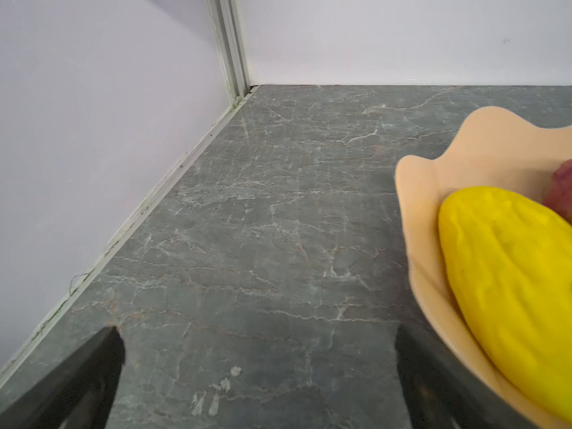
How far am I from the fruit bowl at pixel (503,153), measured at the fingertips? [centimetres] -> Approximately 24.7cm.
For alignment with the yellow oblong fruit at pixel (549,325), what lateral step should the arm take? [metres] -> Right by 0.118m.
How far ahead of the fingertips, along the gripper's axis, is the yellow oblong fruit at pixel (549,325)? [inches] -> Approximately 0.4in.
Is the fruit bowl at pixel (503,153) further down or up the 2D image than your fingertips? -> Up.
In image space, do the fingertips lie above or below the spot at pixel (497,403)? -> Above.
